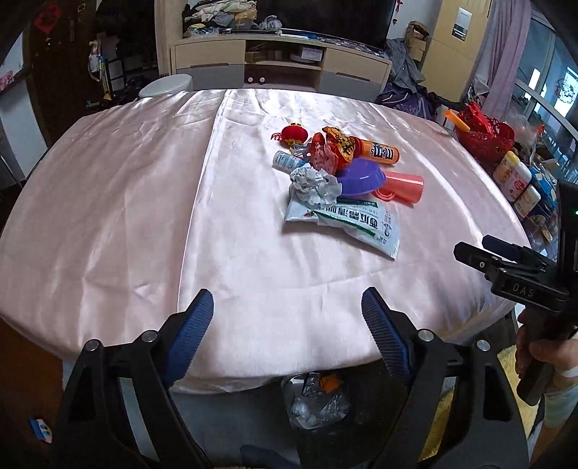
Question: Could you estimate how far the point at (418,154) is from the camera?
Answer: 35.7 centimeters.

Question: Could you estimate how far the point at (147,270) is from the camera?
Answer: 16.4 centimeters.

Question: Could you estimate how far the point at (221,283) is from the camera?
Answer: 17.0 centimeters.

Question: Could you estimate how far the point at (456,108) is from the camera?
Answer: 121.4 centimeters.

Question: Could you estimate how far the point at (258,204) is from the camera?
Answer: 22.5 centimeters.

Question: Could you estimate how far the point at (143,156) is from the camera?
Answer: 25.4 centimeters.

